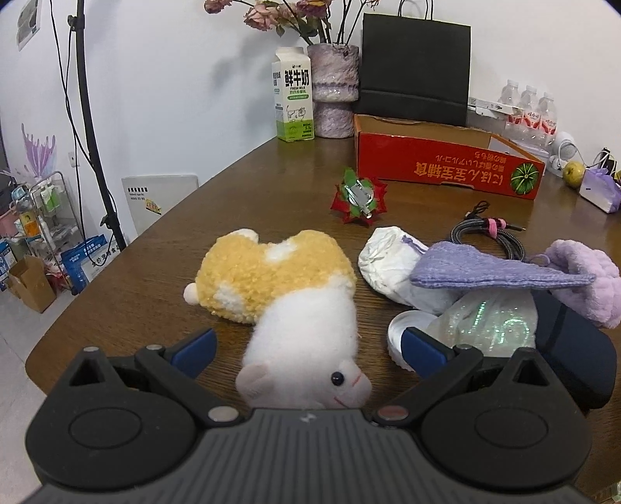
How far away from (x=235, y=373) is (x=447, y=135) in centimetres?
62.9

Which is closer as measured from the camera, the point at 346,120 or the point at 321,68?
the point at 321,68

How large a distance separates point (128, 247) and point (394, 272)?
28.0 centimetres

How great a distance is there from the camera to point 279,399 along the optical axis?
11.5cm

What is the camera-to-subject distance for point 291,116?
2.010 ft

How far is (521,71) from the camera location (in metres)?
0.502

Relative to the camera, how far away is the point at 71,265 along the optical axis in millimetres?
1051

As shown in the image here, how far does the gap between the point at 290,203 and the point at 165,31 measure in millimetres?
876

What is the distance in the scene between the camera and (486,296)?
129 mm

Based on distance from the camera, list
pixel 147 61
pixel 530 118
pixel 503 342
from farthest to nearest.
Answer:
pixel 147 61 → pixel 530 118 → pixel 503 342

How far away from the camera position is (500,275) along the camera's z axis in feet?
0.366

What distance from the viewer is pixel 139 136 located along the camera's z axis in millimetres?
908

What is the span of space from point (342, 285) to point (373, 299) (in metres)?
0.067

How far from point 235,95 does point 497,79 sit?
30.07 inches

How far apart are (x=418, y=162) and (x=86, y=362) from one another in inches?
17.20

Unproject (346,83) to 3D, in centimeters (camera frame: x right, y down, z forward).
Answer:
(8.8, -40.5, 58.1)

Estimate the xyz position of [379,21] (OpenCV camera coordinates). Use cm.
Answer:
(15.9, -54.0, 48.0)

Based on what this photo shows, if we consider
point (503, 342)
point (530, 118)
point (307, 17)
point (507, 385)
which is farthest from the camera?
point (530, 118)

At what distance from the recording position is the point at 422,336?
12.1 centimetres

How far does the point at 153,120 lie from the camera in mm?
859

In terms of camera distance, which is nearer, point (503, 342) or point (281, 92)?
point (503, 342)

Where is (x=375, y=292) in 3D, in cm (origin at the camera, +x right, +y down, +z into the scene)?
(5.2, 2.7, 22.1)

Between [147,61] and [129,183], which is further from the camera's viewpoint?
[129,183]
